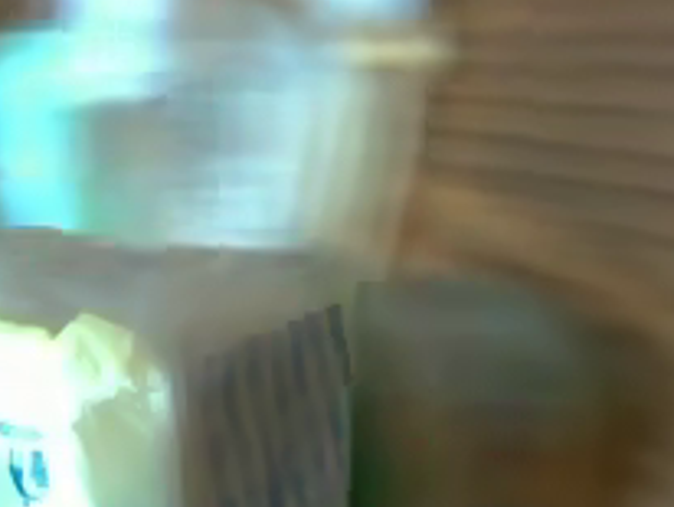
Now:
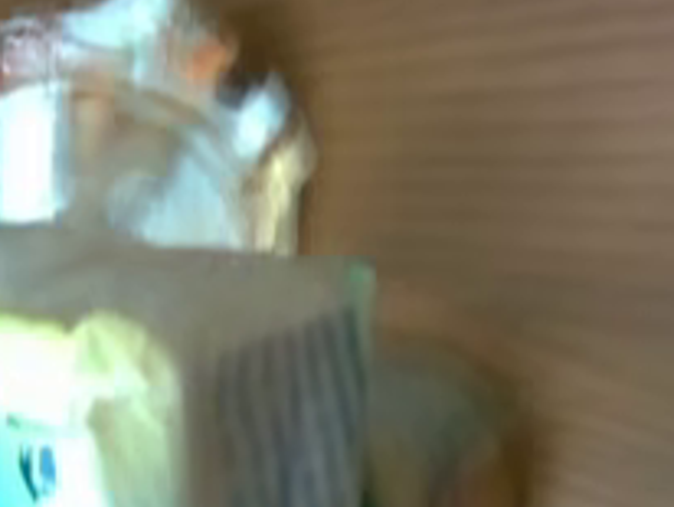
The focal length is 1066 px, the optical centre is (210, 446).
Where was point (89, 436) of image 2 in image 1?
moved
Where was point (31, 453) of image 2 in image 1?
moved
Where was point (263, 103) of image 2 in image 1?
out of view
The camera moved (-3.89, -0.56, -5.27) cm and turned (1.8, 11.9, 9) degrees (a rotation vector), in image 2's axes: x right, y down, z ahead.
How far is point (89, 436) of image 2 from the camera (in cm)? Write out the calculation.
In image 1: it moved, so can't triangulate
Depth ~ 7.2 cm
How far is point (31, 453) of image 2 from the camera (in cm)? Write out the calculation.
In image 1: it moved, so can't triangulate
Depth ~ 7.5 cm
